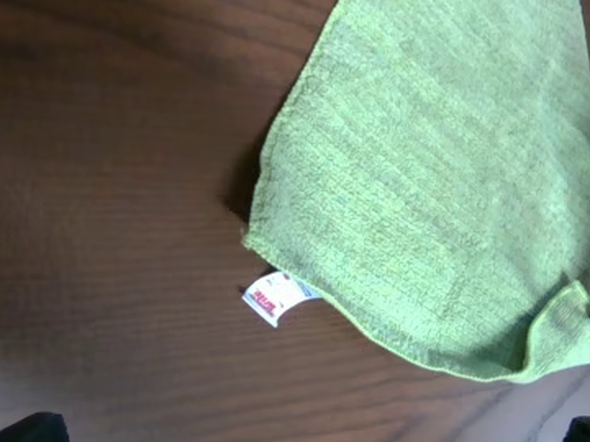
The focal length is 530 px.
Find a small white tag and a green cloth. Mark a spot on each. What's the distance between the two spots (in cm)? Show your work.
Small white tag: at (277, 292), depth ≈ 25.5 cm
Green cloth: at (430, 211), depth ≈ 30.7 cm
Difference in the image plane ≈ 9.5 cm
Depth difference = 30.7 − 25.5 = 5.2 cm
Straight-line distance = √(difference in the image plane² + depth difference²) = √(9.5² + 5.2²) = 10.8 cm
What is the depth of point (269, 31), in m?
0.255
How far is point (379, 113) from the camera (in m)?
0.288
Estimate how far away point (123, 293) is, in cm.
21.7
